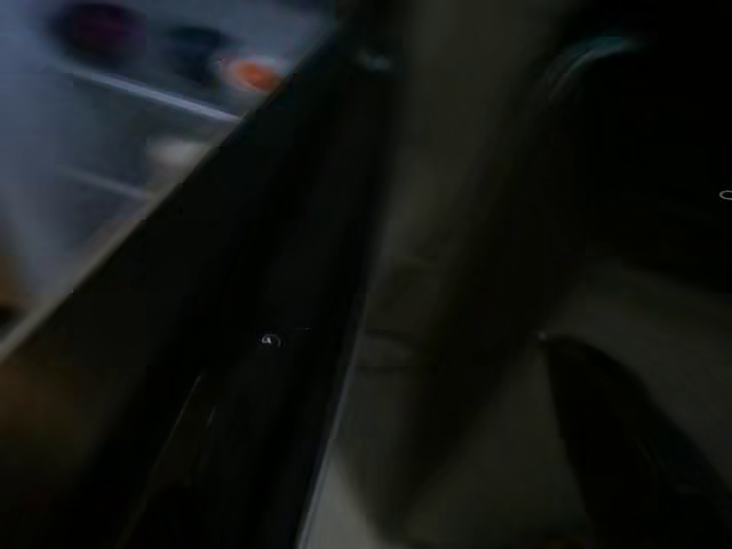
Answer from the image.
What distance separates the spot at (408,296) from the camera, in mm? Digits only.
851
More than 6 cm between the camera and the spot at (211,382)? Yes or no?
yes
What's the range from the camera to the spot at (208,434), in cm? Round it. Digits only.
7
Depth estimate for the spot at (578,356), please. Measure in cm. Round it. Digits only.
9
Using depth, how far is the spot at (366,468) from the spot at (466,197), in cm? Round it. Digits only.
53
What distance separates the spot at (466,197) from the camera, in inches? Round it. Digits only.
32
